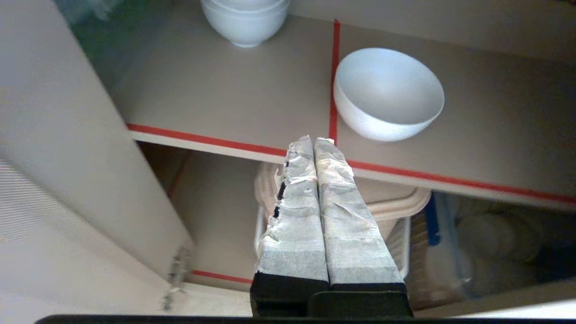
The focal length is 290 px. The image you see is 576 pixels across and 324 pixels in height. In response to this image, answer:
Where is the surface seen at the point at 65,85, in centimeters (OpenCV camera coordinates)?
(-17.0, -6.1, 22.2)

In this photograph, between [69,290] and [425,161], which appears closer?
[69,290]

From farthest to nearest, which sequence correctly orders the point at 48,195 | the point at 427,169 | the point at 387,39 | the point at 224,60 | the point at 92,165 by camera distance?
1. the point at 387,39
2. the point at 224,60
3. the point at 427,169
4. the point at 92,165
5. the point at 48,195

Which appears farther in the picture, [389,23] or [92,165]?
[389,23]

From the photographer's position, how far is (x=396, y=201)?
398 mm

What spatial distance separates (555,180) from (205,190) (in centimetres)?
65.8

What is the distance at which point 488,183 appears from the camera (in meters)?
0.324

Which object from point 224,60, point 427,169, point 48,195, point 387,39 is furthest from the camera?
point 387,39

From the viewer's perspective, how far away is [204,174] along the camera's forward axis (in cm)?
76.3

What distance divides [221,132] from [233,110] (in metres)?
0.036

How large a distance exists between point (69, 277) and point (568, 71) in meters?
0.711

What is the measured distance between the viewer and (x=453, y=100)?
15.34 inches

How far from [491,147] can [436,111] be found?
0.397ft

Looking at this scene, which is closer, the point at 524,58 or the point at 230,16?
the point at 230,16

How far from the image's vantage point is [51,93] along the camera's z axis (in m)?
0.211

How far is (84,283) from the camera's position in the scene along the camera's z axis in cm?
28.6

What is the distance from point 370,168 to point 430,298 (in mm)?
350

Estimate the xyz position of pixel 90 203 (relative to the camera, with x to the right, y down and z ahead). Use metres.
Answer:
(-0.185, 0.037, 0.273)

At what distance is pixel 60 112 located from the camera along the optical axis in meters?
0.221

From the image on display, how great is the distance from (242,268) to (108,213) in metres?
0.392

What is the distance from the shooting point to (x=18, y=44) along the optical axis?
182 mm

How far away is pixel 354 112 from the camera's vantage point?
28.4cm

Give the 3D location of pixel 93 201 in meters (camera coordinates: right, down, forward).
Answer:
(-0.185, 0.036, 0.278)
